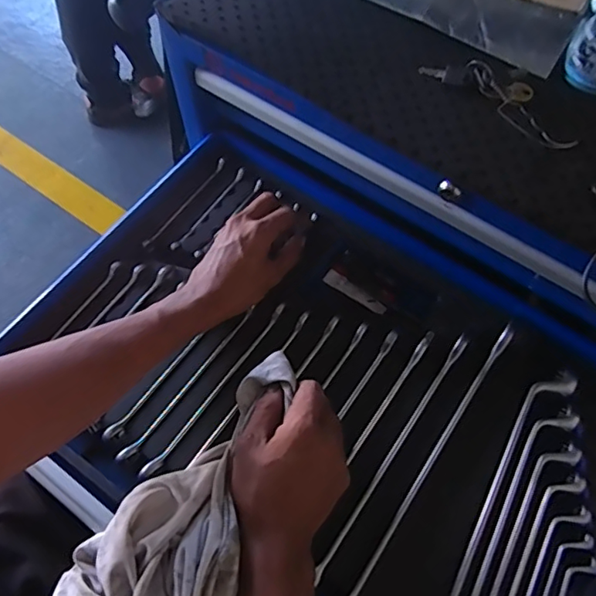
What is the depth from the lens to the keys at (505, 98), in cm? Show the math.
Edge pixels: (445, 65), (578, 144)
Real size parallel to the image plane ≈ 13.9 cm
Size in pixels = √((578 − 445)² + (144 − 65)²) = 155 px
Focal length ≈ 530 px
Distance = focal length × real size / size in pixels = 530 × 13.9 / 155 = 47.5 cm
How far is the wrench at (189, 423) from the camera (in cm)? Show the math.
Edge pixels: (285, 305), (140, 478)
Real size parallel to the image plane ≈ 22.0 cm
Size in pixels = √((285 − 140)² + (478 − 305)²) = 226 px
Distance = focal length × real size / size in pixels = 530 × 22.0 / 226 = 51.6 cm
